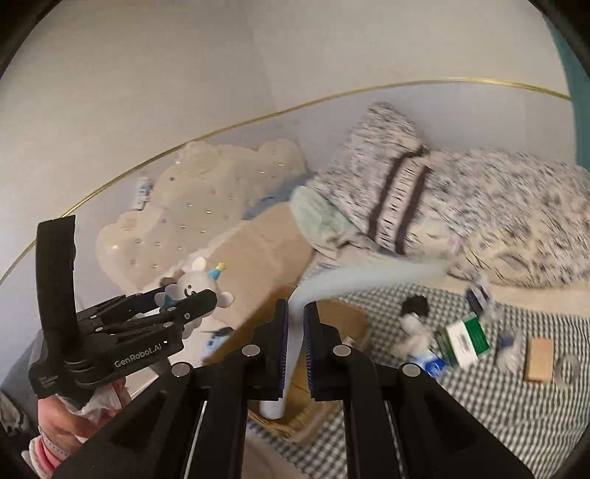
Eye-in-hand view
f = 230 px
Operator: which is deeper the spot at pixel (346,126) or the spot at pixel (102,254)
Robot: The farther one is the spot at pixel (346,126).
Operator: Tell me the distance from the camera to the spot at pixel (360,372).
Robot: Maybe 0.064 m.
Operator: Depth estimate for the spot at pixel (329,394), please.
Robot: 0.065 m, roughly.
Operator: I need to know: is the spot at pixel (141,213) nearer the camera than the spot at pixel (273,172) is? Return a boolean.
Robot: True
